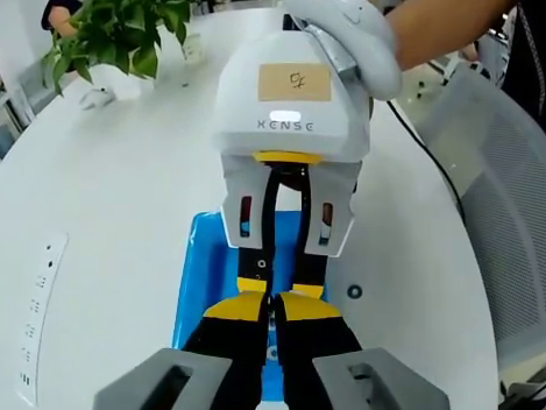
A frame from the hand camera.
> What's the depth to the spot at pixel <179, 200>? Roughly is fine.
313 millimetres from the camera.
> Calculate the distance from the loose washer near <355, 292> to the container near <197, 274>. Roughly is fine.
Around 158 millimetres.
> Based on this photo, what's the distance between the spot at pixel <271, 210> and the spot at pixel <474, 197>? Roughly is fine.
The distance is about 348 millimetres.
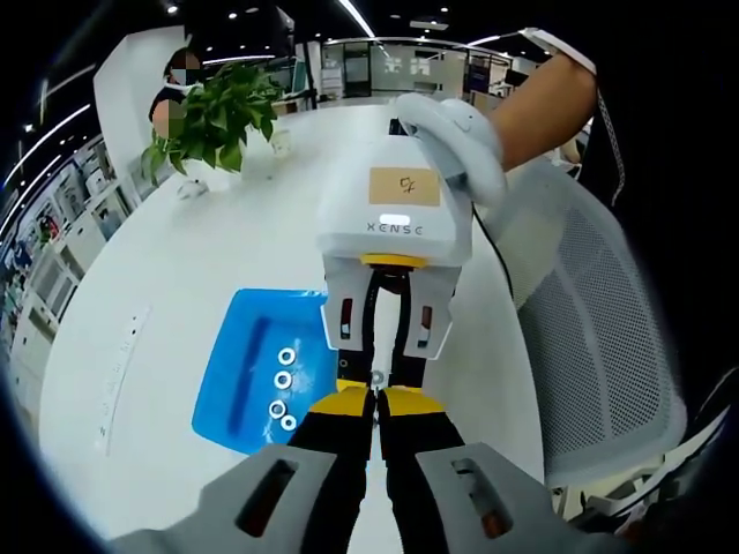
> What's the depth to the container near <249, 364>? Roughly is fine.
237 millimetres from the camera.
> Calculate the distance from the spot at pixel <200, 347> to the container near <249, 364>. Roughly is fine.
Around 88 millimetres.
> Based on this photo, what's the distance between the spot at pixel <524, 229> and the spot at pixel <198, 117>? Roughly is fine.
The distance is about 692 millimetres.
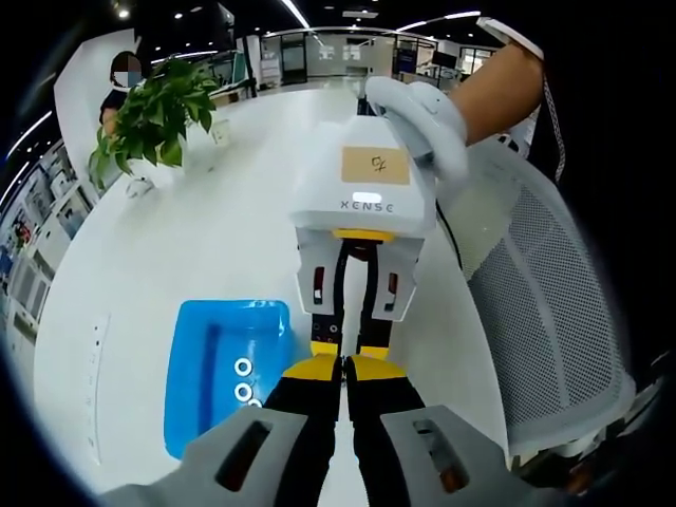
> What's the depth to the tan sticker near <375, 165>? Roughly is fine.
79 millimetres from the camera.
> Calculate the distance from the spot at pixel <191, 333> to the tan sticker near <375, 165>. Roughly is fine.
Around 235 millimetres.
> Based on this photo, what's the distance between the spot at pixel <177, 176> and the spot at pixel <156, 286>? Roughly is fine.
The distance is about 387 millimetres.
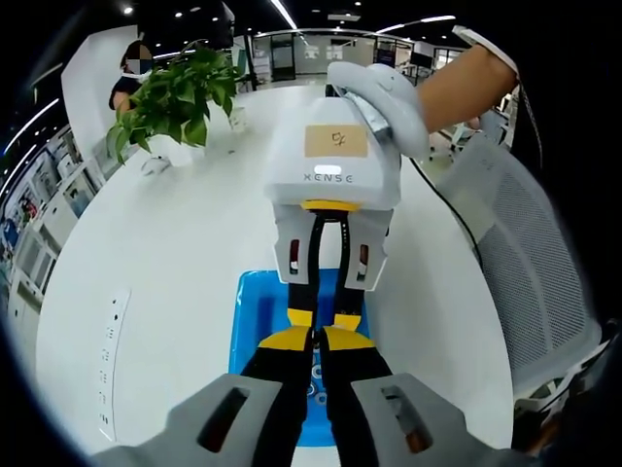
> What's the depth to the container near <255, 311>? Roughly is fine.
210 millimetres from the camera.
> Calculate the distance from the spot at pixel <169, 118> to the spot at pixel <226, 280>. Roughly is fine.
Around 376 millimetres.
> Based on this photo, what's the distance between the container near <255, 311> and the spot at pixel <318, 317>? Roughly is fine.
The distance is about 71 millimetres.
